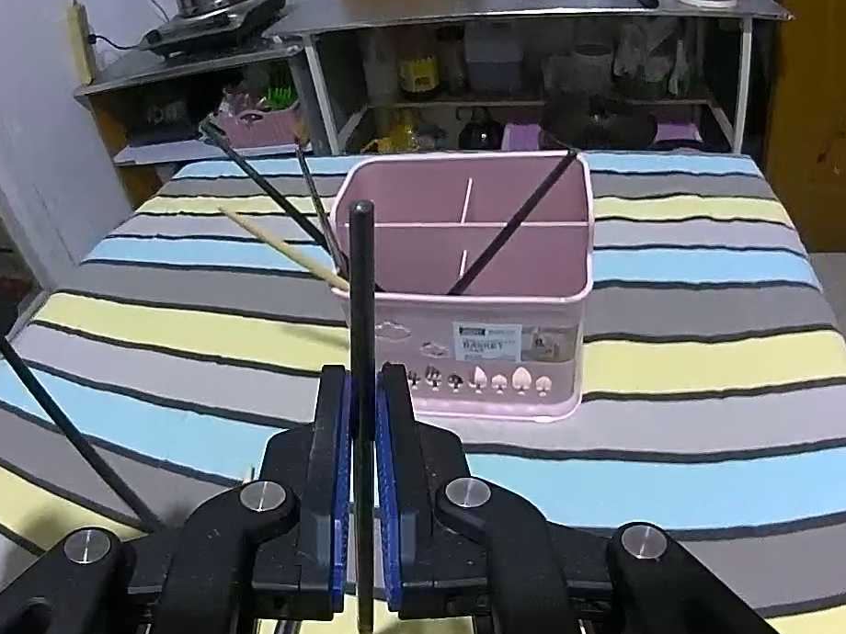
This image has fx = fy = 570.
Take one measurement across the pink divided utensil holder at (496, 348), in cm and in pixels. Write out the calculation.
True size ≈ 16.8 cm
Edges: (462, 153), (462, 416)
Apparent size = 416 - 153 = 263 px
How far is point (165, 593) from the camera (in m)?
0.06
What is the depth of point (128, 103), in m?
1.61
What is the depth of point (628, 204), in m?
0.50
